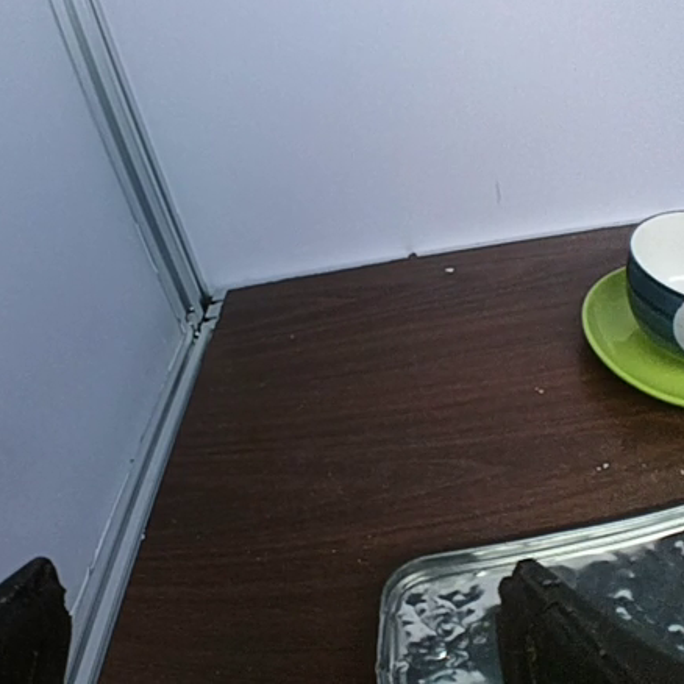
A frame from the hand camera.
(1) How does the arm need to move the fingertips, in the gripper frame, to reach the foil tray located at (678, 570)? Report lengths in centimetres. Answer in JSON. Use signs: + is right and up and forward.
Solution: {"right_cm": 17.4, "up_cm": -8.0, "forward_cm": 4.6}
